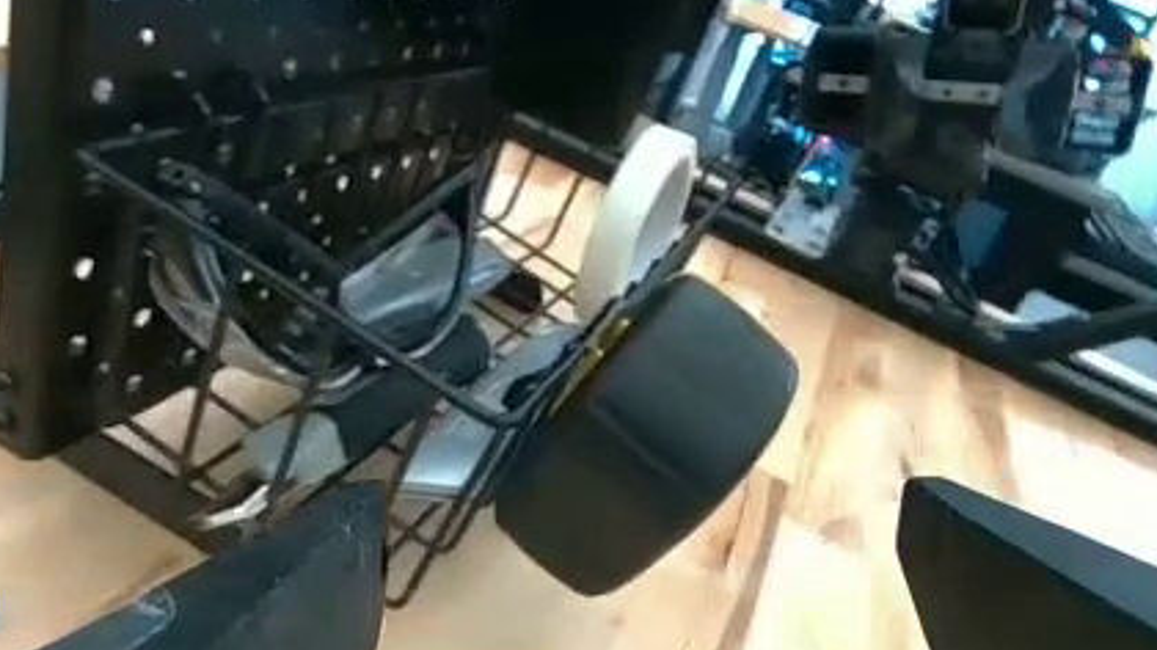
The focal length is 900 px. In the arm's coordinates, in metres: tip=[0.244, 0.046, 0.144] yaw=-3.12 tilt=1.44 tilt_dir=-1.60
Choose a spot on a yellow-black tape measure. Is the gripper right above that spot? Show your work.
Yellow-black tape measure: at (643, 425)
Where the gripper would land: below the image
Gap right in the image ≈ 0.024 m
Gap up in the image ≈ 0.106 m
Image right, in the arm's axes = (cos(yaw), sin(yaw)) = (cos(-3.12), sin(-3.12)) = (-1.000, -0.022)
Image up, in the arm's axes = (-sin(yaw), cos(yaw)) = (0.022, -1.000)
Move = gap right × image right + gap up × image up = 0.024 × (-1.000, -0.022) + 0.106 × (0.022, -1.000) = (-0.022, -0.107) m
Goal = tip + move = (0.244, 0.046) + (-0.022, -0.107) = (0.222, -0.061) m
Length of the move = √((-0.022)² + (-0.107)²) = 0.109 m
Lined up (within 0.02 m)? 0.109 ≥ 0.02, so no
